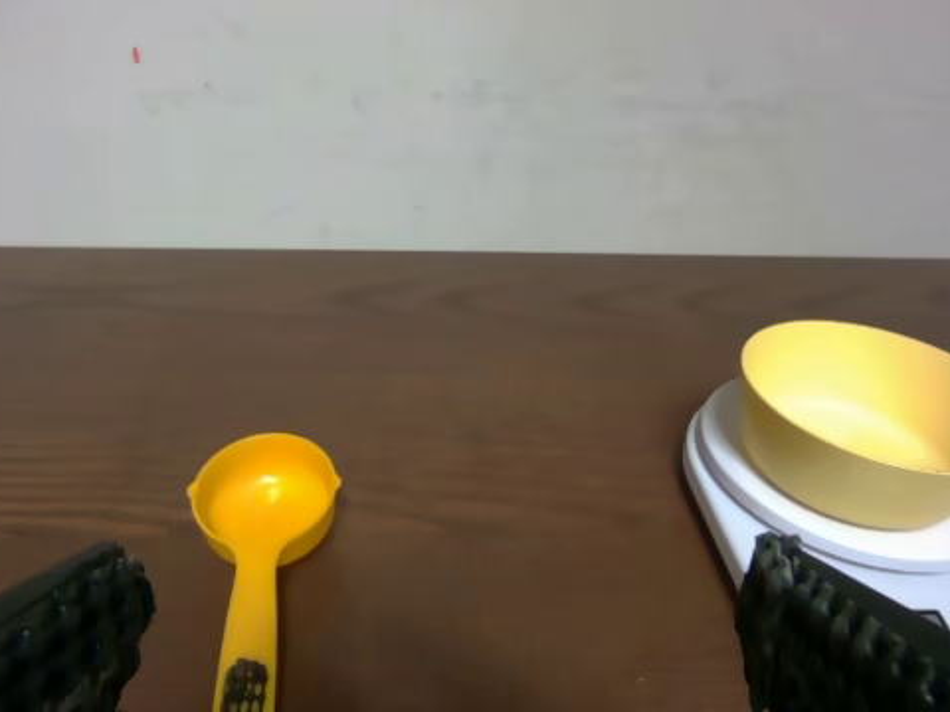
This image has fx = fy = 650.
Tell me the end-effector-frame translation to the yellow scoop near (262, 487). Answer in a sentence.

It's 92 mm left, 124 mm down and 183 mm forward.

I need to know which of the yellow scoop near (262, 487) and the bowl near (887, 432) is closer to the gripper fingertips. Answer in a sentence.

It would be the yellow scoop.

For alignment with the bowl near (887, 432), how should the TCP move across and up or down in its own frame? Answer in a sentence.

In the end effector's frame, pointing the fingers straight at the bowl near (887, 432) calls for a shift of 224 mm right and 106 mm down.

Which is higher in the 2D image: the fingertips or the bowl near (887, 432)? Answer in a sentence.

In the 2D image, the bowl near (887, 432) appears higher than the fingertips.

